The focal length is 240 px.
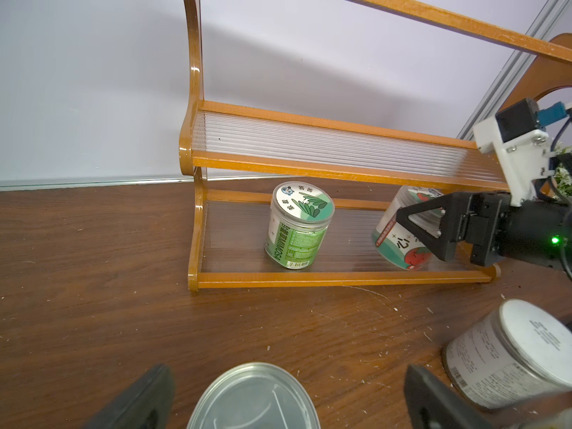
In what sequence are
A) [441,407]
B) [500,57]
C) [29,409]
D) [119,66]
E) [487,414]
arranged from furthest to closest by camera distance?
[500,57] > [119,66] > [487,414] > [29,409] > [441,407]

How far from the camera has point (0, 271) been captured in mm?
282

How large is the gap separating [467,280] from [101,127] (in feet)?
2.12

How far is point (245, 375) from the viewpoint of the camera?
0.485ft

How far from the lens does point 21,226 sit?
332mm

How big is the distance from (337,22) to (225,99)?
22.6 cm

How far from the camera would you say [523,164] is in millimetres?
247

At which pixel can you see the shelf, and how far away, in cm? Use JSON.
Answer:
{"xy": [313, 168], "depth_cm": 26.4}

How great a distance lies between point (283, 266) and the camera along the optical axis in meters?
0.35

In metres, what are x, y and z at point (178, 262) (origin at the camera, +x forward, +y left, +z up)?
(0.336, 0.151, -0.065)

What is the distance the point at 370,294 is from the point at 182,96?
0.43m

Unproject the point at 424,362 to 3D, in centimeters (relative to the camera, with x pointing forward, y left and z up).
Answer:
(29.9, -17.8, -17.8)

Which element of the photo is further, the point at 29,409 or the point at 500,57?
the point at 500,57

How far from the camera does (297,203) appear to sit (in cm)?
31.0

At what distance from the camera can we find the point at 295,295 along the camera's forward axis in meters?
0.33

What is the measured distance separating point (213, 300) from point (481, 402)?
33.6cm

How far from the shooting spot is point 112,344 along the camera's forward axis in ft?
0.82

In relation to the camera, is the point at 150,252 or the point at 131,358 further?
the point at 150,252
